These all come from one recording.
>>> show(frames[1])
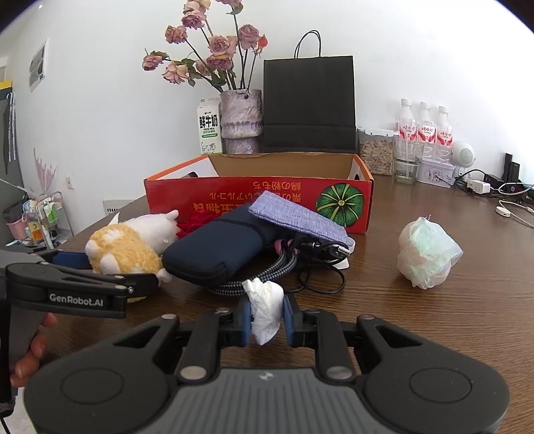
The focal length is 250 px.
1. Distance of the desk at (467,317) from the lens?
16.2 centimetres.
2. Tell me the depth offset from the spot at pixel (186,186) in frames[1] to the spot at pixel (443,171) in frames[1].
About 18.7 centimetres further away.
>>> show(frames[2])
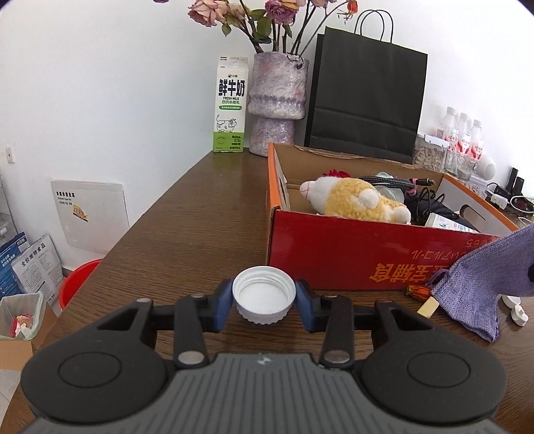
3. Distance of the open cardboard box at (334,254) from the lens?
18.2 centimetres or so.
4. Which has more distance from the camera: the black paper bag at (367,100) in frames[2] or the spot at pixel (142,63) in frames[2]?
The spot at pixel (142,63) in frames[2] is further.
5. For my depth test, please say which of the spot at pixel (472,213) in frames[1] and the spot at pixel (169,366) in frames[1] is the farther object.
The spot at pixel (472,213) in frames[1] is further.
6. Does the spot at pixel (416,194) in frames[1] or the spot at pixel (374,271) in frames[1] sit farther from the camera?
Probably the spot at pixel (416,194) in frames[1].
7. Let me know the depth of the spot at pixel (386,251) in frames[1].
Depth: 27.0 centimetres.
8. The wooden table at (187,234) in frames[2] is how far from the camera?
Around 26.5 centimetres.
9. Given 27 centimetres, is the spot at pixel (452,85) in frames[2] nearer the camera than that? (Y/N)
N
